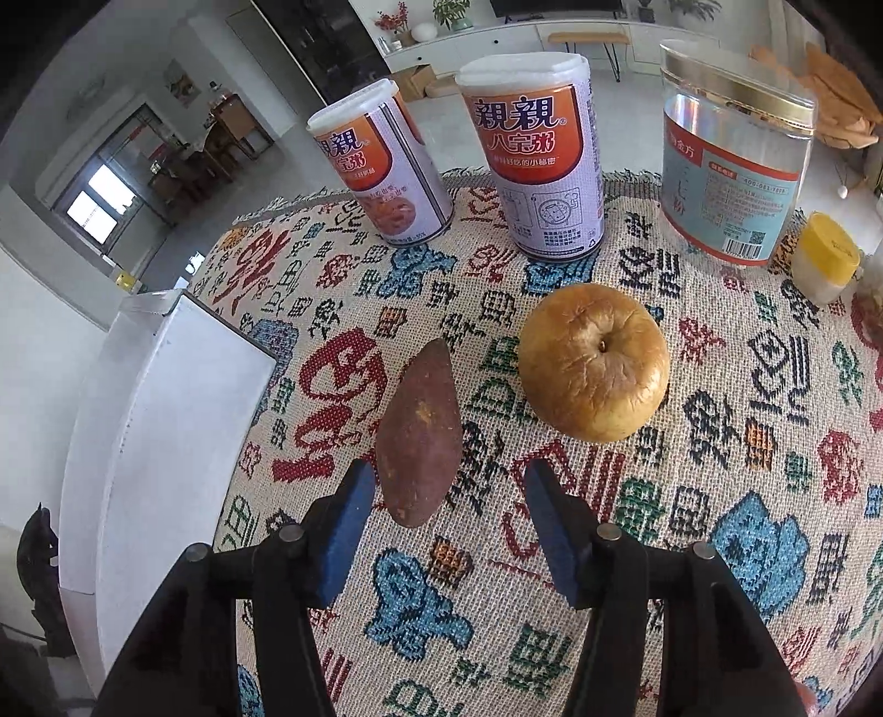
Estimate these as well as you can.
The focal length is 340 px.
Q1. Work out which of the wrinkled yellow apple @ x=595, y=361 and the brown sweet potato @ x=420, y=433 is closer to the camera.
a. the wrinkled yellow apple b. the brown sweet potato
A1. a.

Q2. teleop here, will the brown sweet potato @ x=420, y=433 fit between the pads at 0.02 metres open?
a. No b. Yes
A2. a.

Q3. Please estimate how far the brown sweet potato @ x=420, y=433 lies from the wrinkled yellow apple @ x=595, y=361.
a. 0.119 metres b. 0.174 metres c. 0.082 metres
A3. c.

